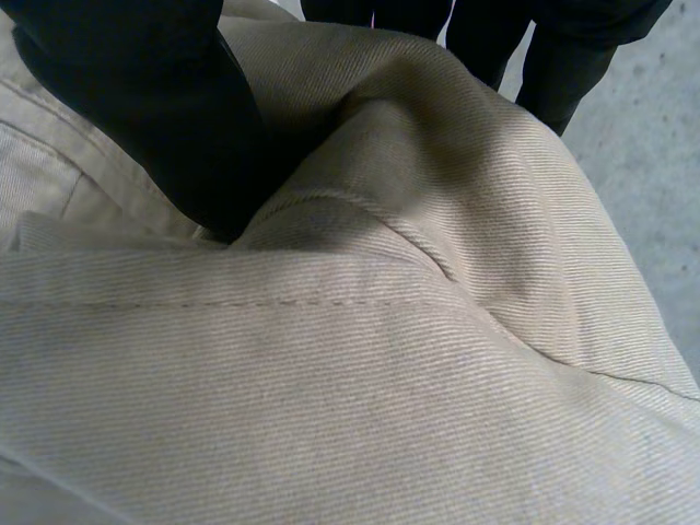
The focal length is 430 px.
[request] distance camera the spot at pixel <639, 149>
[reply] 565mm
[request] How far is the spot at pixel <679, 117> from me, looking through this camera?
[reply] 542mm
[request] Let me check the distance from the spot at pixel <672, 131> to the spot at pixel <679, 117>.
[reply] 18mm
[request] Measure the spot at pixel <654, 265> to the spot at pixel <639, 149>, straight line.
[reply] 156mm
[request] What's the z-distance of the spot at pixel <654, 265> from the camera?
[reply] 571mm
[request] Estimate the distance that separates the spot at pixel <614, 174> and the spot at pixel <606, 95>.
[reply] 106mm
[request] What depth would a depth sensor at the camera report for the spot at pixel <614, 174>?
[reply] 582mm
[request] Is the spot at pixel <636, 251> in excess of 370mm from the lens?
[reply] yes
